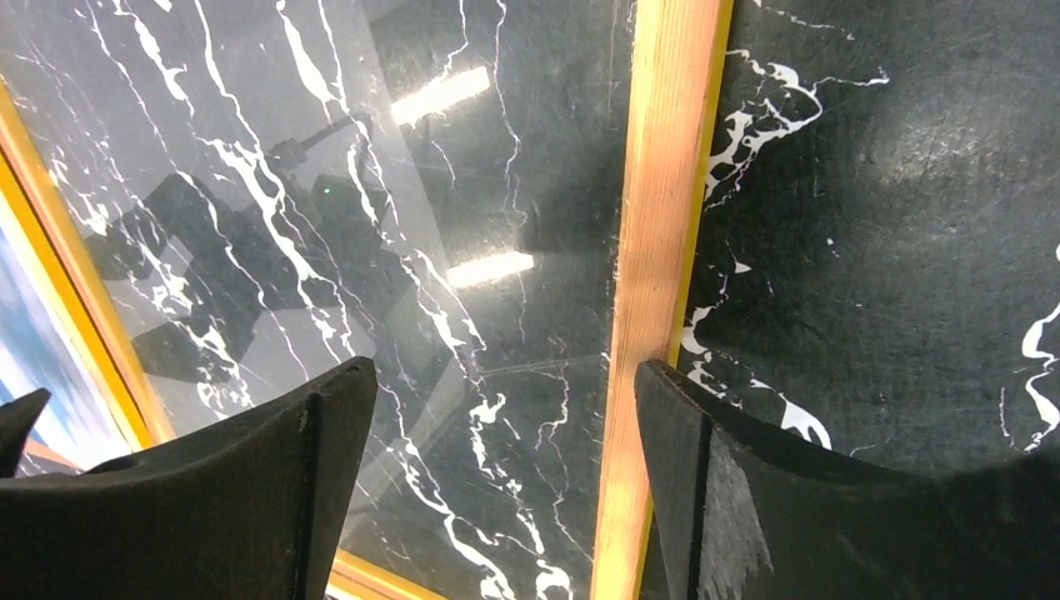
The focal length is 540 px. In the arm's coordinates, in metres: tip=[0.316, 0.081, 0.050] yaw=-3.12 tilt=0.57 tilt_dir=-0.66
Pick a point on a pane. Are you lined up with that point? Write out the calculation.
Pane: pixel (336, 163)
Where the gripper would land: (556, 307)
Error right in the picture: about -0.083 m
Error up in the picture: about 0.038 m
Picture right, in the arm's axes = (cos(yaw), sin(yaw)) = (cos(-3.12), sin(-3.12)) = (-1.000, -0.022)
Picture up, in the arm's axes = (-sin(yaw), cos(yaw)) = (0.022, -1.000)
Move = error right * picture right + error up * picture up = -0.083 * (-1.000, -0.022) + 0.038 * (0.022, -1.000) = (0.084, -0.036) m
New position = tip + move = (0.316, 0.081) + (0.084, -0.036) = (0.400, 0.045) m
Distance to move = sqrt(0.084^2 + (-0.036)^2) = 0.091 m
Lined up (within 0.02 m)? 0.091 >= 0.02, so no
